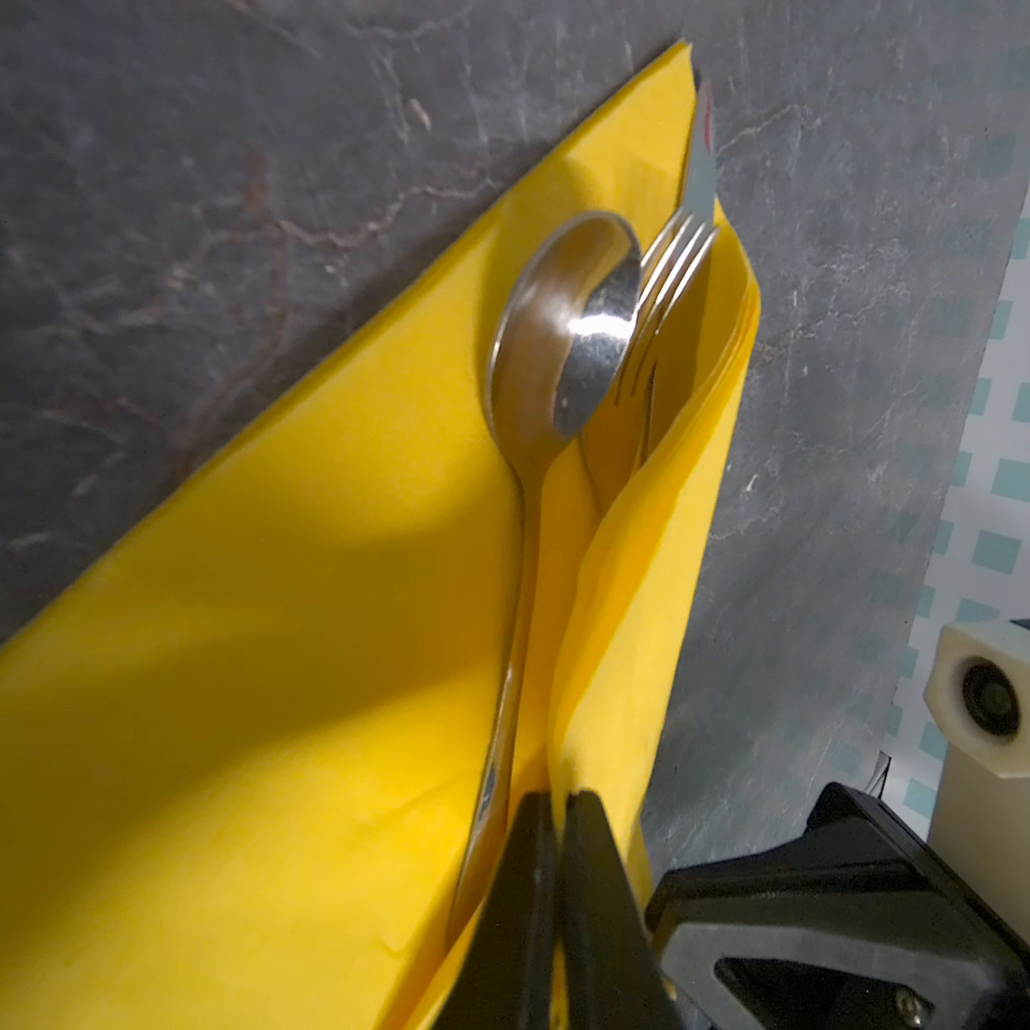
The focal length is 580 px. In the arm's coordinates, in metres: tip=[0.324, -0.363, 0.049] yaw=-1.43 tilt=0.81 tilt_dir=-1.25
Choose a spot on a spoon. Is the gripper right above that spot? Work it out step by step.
Spoon: pixel (572, 309)
Spot straight below the gripper: (431, 727)
Gap right in the image ≈ 0.027 m
Gap up in the image ≈ 0.075 m
Image right, in the arm's axes = (cos(yaw), sin(yaw)) = (cos(-1.43), sin(-1.43)) = (0.140, -0.990)
Image up, in the arm's axes = (-sin(yaw), cos(yaw)) = (0.990, 0.140)
Move = gap right × image right + gap up × image up = 0.027 × (0.140, -0.990) + 0.075 × (0.990, 0.140) = (0.078, -0.016) m
Target = tip + move = (0.324, -0.363) + (0.078, -0.016) = (0.402, -0.379) m
Length of the move = √(0.078² + (-0.016)²) = 0.080 m
Lined up (within 0.02 m)? 0.080 ≥ 0.02, so no
